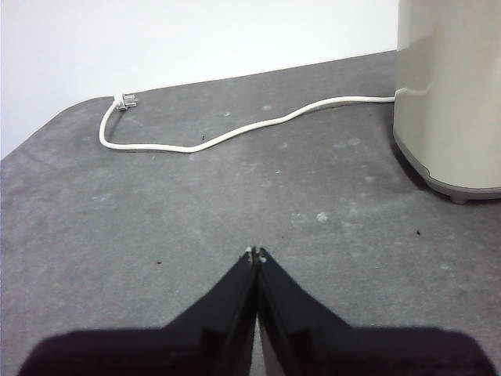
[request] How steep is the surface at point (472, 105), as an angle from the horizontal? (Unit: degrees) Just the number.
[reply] 89
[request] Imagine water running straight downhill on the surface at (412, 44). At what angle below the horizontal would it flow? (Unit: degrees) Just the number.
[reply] 90
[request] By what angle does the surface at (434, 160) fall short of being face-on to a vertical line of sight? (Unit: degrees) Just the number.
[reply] 87
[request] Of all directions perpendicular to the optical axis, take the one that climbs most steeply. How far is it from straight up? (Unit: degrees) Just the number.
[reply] 33
